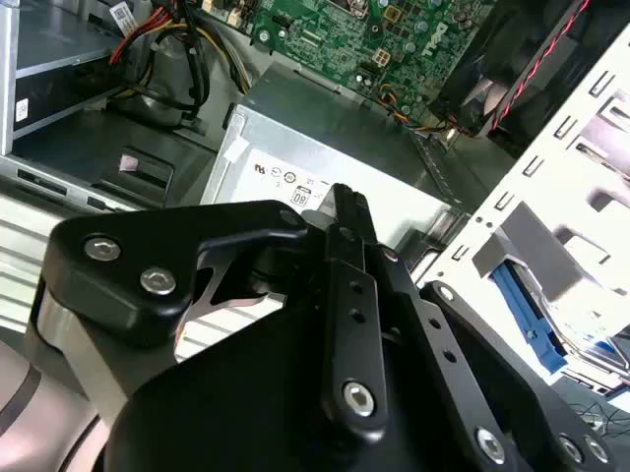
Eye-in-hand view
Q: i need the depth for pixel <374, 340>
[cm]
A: Close to 7.9 centimetres.
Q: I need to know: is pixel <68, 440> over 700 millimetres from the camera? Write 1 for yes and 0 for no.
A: 0
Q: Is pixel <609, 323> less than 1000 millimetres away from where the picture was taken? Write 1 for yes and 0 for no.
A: 1
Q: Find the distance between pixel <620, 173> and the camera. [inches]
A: About 14.2 inches.
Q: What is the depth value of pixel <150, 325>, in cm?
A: About 7.0 centimetres from the camera.
